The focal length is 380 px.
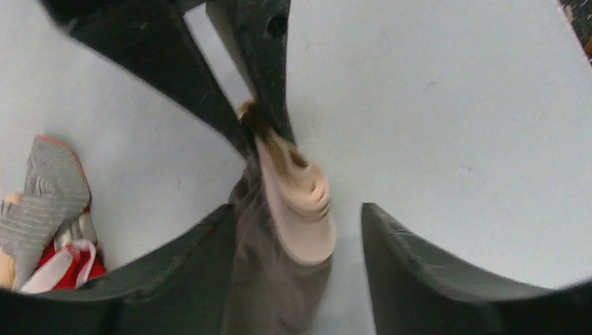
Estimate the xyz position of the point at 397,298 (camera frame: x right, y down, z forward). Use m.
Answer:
(0.025, 0.033, 0.093)

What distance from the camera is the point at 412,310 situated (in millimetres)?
81

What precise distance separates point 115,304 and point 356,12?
16.6 centimetres

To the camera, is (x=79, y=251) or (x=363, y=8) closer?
(x=363, y=8)

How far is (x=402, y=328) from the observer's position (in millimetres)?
89

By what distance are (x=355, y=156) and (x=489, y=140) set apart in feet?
0.199

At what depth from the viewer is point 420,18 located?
15.9cm

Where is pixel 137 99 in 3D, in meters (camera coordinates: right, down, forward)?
(-0.131, -0.056, 0.311)

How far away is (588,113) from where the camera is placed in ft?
0.407

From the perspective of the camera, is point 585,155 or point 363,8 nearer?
point 585,155

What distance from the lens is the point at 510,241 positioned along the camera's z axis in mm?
142

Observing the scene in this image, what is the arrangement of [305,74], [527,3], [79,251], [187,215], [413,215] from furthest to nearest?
[79,251]
[187,215]
[305,74]
[413,215]
[527,3]

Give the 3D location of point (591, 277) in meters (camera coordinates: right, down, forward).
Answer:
(0.102, 0.038, 0.126)

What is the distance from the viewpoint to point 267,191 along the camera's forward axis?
152 mm

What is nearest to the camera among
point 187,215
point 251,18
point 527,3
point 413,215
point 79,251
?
point 251,18

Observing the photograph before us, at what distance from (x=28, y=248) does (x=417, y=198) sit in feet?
1.149

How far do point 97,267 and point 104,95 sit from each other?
16.1cm

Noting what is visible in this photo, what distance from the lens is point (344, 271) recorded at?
191mm

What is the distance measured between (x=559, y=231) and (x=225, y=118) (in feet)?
0.417

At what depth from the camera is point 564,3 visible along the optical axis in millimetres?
140

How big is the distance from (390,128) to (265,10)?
0.086m

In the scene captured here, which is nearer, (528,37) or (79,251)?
(528,37)

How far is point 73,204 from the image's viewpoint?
358 mm
